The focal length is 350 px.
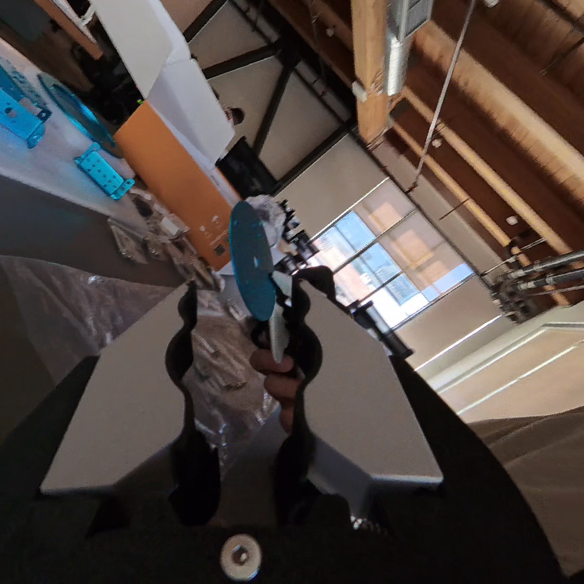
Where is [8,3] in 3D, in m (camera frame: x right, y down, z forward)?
(-0.757, -0.760, 0.890)

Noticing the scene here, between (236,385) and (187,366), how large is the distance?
25.3cm

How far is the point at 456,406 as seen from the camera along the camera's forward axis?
4623 millimetres

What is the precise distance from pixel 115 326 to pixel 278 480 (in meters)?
0.187

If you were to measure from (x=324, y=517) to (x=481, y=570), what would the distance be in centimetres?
2.3

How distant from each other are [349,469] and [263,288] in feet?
0.596

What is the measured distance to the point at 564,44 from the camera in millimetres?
3276

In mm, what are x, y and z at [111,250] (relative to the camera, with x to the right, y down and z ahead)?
(-169, -37, 307)

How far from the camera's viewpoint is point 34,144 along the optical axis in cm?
28.6

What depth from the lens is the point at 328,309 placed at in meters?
0.115

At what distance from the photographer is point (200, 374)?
0.297 metres

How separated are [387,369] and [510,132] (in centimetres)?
539.5

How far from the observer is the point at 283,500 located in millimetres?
270

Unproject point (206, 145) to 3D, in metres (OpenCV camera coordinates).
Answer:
(-0.221, -0.363, 0.880)

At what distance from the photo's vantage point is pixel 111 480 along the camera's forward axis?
5.7 centimetres

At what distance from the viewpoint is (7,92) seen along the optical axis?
0.966ft

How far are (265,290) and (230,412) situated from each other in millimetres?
125

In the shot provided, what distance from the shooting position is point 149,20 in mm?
549
